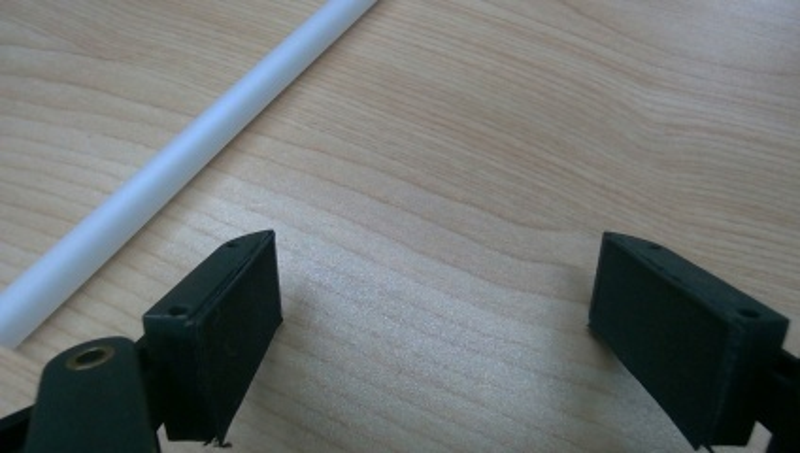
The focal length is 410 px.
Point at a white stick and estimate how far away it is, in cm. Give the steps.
Pixel: (76, 257)
Edge pixels: (165, 148), (192, 177)
Span in pixels = √((192 - 165)² + (177 - 148)²) = 40 px
Real span ≈ 1.1 cm
Distance = focal length × real span / span in pixels = 410 × 1.1 / 40 = 11.3 cm
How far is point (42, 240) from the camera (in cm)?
11.7
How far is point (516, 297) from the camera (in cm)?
10.5
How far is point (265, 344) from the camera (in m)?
0.081
